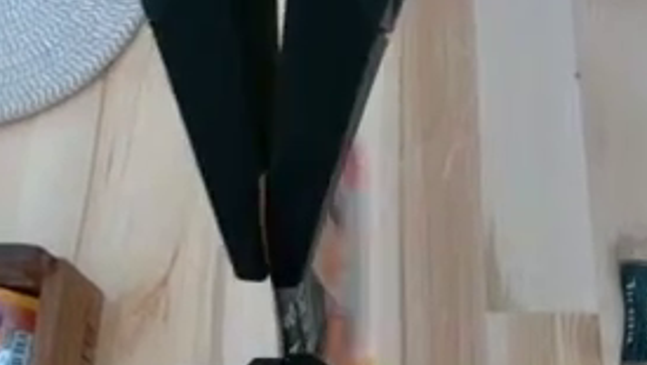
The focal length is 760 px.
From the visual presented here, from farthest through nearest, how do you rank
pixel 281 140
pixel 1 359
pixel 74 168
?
1. pixel 74 168
2. pixel 1 359
3. pixel 281 140

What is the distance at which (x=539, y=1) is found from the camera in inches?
15.26

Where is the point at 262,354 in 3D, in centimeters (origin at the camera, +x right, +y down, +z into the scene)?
(-2.7, 7.4, 32.5)

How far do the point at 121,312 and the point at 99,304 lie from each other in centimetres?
1.0

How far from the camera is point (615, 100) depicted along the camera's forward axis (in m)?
0.36

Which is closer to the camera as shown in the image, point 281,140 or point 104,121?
point 281,140

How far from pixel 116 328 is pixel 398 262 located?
13.0 centimetres

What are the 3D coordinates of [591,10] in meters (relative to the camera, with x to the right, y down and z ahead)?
(0.122, -0.078, 0.383)

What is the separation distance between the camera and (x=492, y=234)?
0.34 meters

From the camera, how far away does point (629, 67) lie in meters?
0.37

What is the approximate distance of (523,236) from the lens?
1.112 feet

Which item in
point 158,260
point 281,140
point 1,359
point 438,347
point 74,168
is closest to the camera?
point 281,140

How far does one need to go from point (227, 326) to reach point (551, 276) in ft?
0.46

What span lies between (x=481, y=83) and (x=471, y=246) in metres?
0.08

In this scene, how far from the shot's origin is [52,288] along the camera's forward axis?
293 mm

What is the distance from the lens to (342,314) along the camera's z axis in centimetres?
33.1

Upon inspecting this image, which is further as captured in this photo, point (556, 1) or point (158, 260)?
point (556, 1)

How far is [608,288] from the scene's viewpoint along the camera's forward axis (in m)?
0.33

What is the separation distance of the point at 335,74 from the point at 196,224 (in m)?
0.27

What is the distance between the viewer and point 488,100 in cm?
36.8

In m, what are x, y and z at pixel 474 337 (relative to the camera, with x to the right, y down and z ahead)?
(0.061, 0.065, 0.322)

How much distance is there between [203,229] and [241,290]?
0.116 feet

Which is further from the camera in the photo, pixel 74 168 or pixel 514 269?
pixel 74 168
